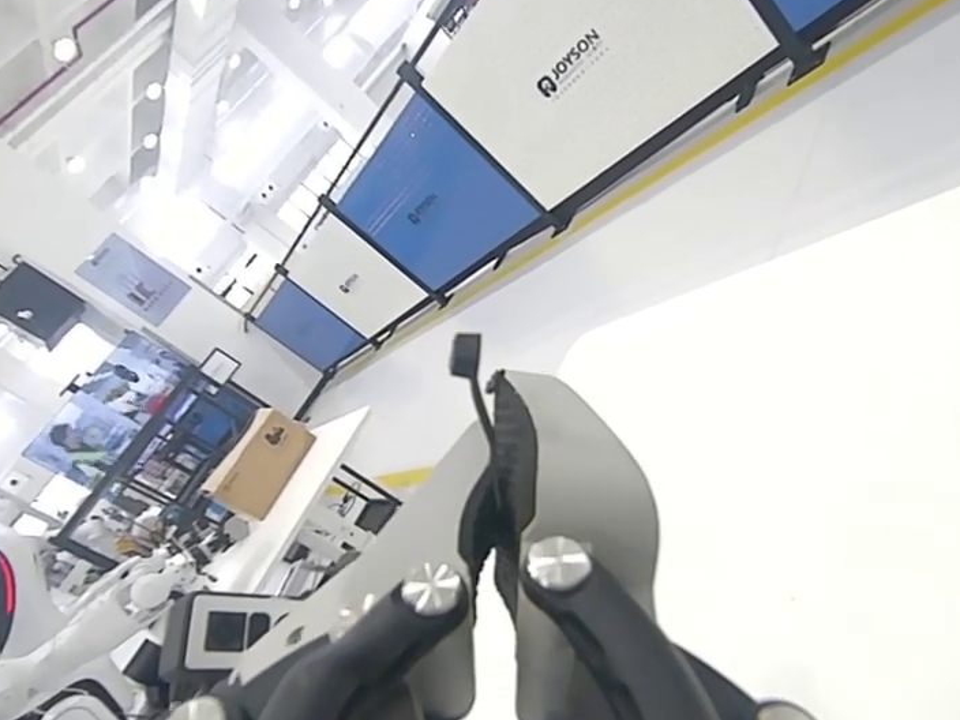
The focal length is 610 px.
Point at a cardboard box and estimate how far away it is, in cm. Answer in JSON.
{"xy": [270, 452], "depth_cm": 179.9}
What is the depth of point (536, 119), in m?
2.776
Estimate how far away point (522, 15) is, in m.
2.424
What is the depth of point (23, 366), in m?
4.253
